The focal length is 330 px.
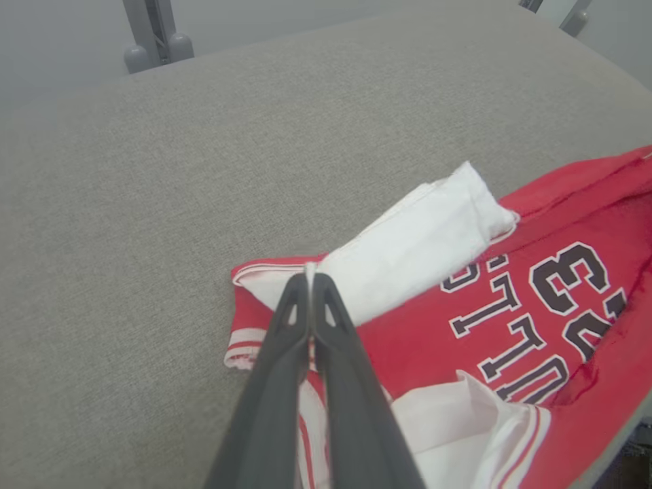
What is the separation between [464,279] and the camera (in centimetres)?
22.7

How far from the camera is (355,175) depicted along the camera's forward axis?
0.857 ft

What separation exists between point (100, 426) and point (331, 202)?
19.0cm

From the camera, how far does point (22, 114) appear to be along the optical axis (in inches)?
10.28

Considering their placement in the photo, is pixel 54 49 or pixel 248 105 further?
pixel 54 49

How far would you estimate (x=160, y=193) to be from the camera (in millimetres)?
229

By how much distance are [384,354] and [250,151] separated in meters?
0.18

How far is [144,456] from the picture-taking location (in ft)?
0.51

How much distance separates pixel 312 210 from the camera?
0.782 feet

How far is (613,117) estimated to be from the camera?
1.236 ft

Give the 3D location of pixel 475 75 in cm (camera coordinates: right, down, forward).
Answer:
(16.0, -18.2, 36.6)

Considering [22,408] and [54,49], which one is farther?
[54,49]

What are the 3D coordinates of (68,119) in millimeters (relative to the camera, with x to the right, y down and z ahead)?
(-208, -102, 262)

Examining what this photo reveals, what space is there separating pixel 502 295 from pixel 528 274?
3.1 centimetres

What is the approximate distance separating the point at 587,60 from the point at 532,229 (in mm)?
365

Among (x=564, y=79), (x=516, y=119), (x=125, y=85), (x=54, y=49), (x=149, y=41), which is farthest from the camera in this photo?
(x=149, y=41)

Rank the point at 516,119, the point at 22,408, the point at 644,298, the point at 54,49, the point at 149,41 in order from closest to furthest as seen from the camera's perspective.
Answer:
the point at 22,408, the point at 644,298, the point at 516,119, the point at 54,49, the point at 149,41

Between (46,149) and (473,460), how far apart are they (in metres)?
0.34

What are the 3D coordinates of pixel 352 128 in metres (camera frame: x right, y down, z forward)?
(0.022, -0.099, 0.288)

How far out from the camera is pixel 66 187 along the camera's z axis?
223mm

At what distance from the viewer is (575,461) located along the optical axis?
0.17 meters

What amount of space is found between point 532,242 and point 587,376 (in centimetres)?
9.9

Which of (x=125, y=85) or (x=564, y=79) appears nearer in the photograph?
(x=125, y=85)
